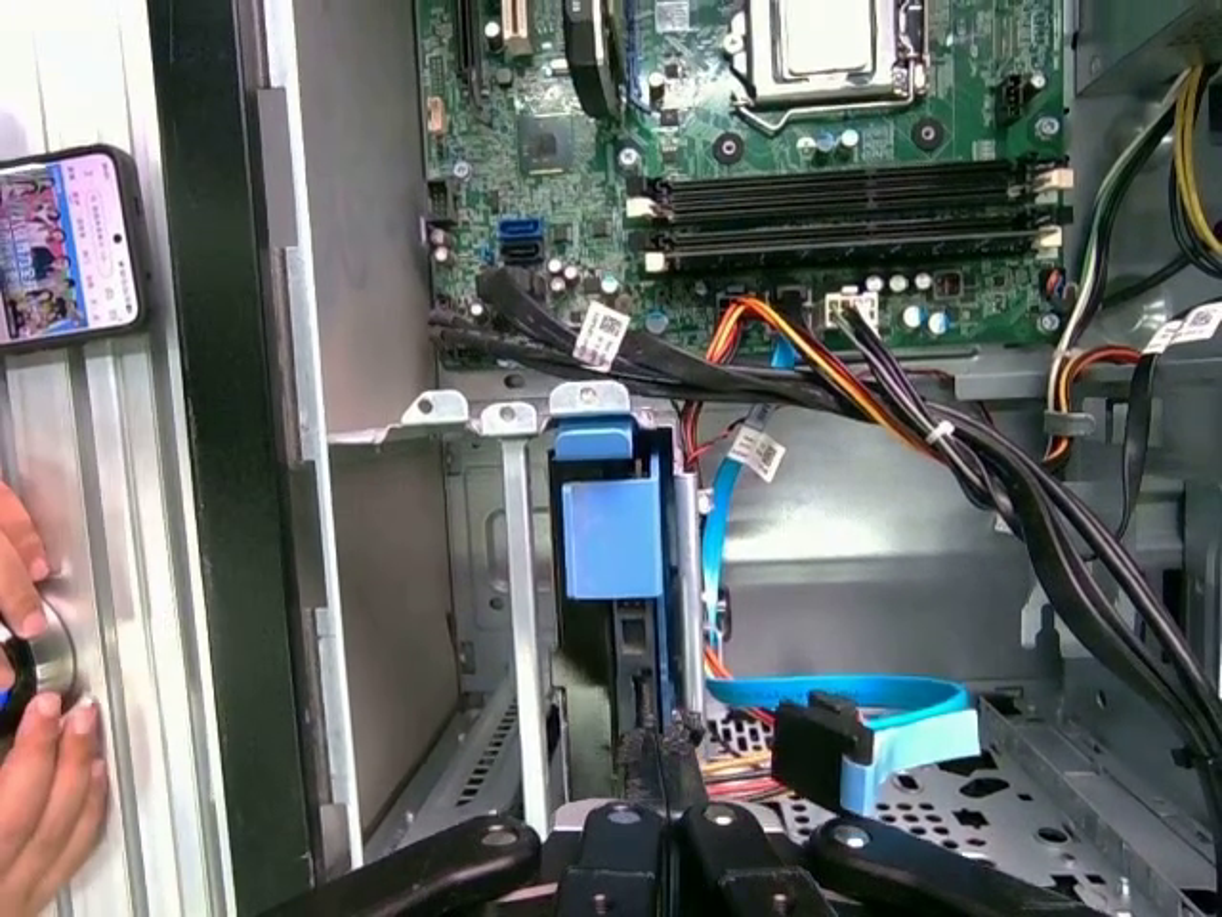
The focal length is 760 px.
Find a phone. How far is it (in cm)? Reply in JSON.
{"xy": [69, 205], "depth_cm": 32.0}
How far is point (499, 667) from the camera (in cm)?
32.9
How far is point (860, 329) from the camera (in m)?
0.256
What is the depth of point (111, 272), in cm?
32.1
